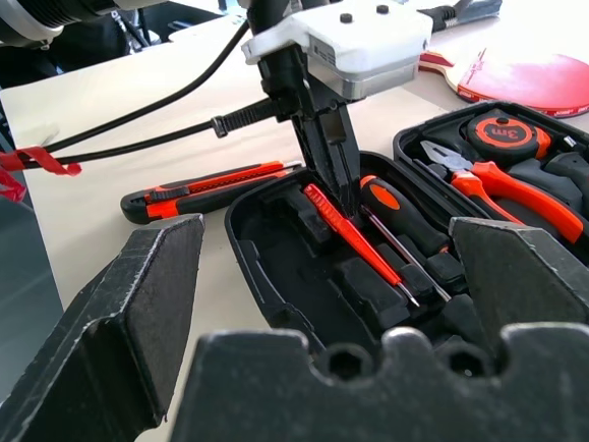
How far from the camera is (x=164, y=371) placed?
7.1cm

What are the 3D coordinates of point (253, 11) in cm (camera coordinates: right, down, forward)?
(-2.1, -11.0, 21.2)

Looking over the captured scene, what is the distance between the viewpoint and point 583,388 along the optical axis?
0.046 m

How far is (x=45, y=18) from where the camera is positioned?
0.222m

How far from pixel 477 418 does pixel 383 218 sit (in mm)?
229

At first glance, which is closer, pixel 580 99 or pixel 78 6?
pixel 78 6

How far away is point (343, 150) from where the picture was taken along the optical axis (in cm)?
23.6

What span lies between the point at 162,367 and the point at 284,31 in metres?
0.160

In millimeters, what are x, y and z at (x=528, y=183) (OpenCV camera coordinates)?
(156, -25, 266)

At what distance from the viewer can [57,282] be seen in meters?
0.281

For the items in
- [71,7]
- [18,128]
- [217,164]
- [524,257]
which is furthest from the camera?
[18,128]

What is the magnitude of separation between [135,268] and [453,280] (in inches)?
7.70

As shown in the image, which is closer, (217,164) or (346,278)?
(346,278)

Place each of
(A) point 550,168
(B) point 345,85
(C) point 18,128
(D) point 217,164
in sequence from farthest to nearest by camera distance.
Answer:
(C) point 18,128
(D) point 217,164
(A) point 550,168
(B) point 345,85

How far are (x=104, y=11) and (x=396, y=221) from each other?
0.692ft

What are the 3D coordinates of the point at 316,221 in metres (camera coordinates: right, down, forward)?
(0.015, 0.000, 0.270)

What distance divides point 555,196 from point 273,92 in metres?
0.195

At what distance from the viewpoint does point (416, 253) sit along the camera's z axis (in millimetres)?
244

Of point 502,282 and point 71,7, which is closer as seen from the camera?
point 502,282

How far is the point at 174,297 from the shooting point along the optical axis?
7.9cm

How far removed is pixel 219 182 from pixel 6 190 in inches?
5.57

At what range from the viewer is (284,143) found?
37.4 centimetres

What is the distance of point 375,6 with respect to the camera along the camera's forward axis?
0.165 meters
